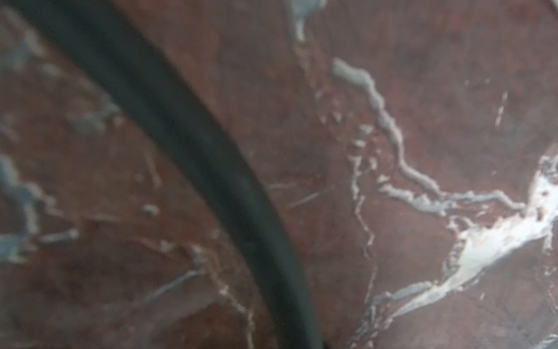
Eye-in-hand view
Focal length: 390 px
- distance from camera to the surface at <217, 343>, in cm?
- It's 7.8 cm away.
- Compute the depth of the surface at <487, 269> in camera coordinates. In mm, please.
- 98 mm or so.
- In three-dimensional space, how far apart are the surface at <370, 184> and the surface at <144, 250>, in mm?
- Roughly 43 mm.
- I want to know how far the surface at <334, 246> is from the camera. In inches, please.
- Around 3.1 in.
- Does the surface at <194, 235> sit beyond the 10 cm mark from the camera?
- No.
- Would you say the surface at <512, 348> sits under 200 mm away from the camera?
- Yes.
